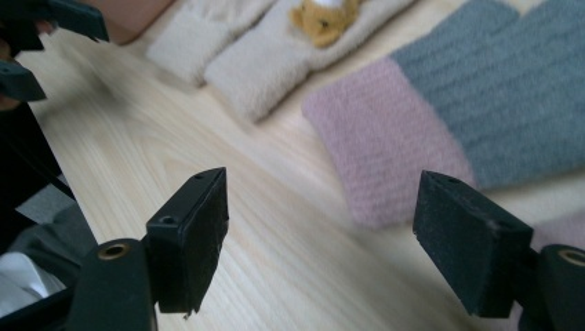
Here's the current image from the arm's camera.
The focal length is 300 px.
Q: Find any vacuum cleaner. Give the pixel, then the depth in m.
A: I don't see any vacuum cleaner in this image.
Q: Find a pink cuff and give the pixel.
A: (375, 148)
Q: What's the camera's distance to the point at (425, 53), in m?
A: Approximately 0.153 metres.
